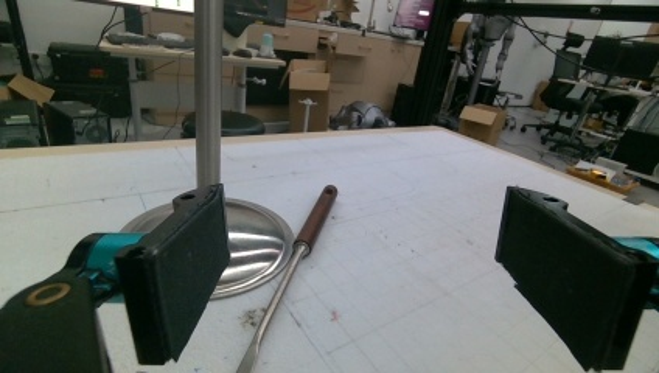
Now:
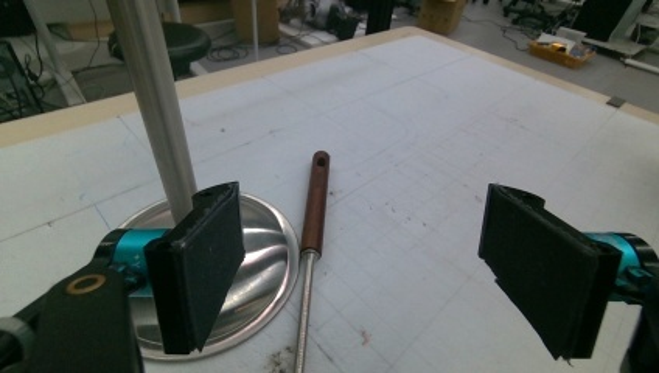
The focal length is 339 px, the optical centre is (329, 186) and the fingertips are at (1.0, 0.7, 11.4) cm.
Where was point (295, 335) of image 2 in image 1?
[270, 301]
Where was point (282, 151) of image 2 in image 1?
[298, 185]
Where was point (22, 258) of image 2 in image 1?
[77, 216]
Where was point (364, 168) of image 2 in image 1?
[367, 206]
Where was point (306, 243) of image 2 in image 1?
[301, 238]
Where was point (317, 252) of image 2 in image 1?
[308, 246]
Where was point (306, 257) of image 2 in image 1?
[298, 248]
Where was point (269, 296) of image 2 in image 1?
[258, 270]
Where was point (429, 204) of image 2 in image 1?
[421, 238]
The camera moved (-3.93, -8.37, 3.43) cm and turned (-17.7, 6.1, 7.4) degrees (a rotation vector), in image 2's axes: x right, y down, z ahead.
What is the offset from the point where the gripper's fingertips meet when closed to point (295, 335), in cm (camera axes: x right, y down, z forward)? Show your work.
In image 1: (270, 301)
Lens distortion: small
With the camera's turn undone = (270, 301) rotated by (17.7, -6.1, -7.4) degrees = (245, 202)
Disparity in y = 202 - 335 = -133 px
Pixels from centre = 202 - 186 = 16 px
Depth = (focal length * move down - pixels from centre * move ahead) / disparity = (339 * (-8.37) - 16 * 3.43) / (-133) = (-2837.43 - 54.88) / (-133) = -2892.31 / (-133) = 21.7 cm
Right of the camera = (x - centre x) * depth / focal length = (295 - 329) * 21.7 / 339 = -2.2 cm
Down from the camera = (y - centre y) * depth / focal length = (335 - 186) * 21.7 / 339 = 9.5 cm
Offset = (right, down, depth) - fingertips = (-2.2, 9.5, 21.7) - (1.0, 0.7, 11.4) = (-3.2, 8.8, 10.3) cm
If I closed now, would that point be between the fingertips? no
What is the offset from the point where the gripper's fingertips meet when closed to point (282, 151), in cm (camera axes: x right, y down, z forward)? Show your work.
In image 1: (298, 185)
Lens distortion: small
With the camera's turn undone = (298, 185) rotated by (17.7, -6.1, -7.4) degrees = (252, 83)
Disparity in y = 83 - 151 = -68 px
Pixels from centre = 83 - 186 = -103 px
Depth = (focal length * move down - pixels from centre * move ahead) / disparity = (339 * (-8.37) - (-103) * 3.43) / (-68) = (-2837.43 - (-353.29)) / (-68) = -2484.14 / (-68) = 36.5 cm
Right of the camera = (x - centre x) * depth / focal length = (282 - 329) * 36.5 / 339 = -5.1 cm
Down from the camera = (y - centre y) * depth / focal length = (151 - 186) * 36.5 / 339 = -3.8 cm
Offset = (right, down, depth) - fingertips = (-5.1, -3.8, 36.5) - (1.0, 0.7, 11.4) = (-6.1, -4.5, 25.1) cm
If I closed now, would that point be between the fingertips? no
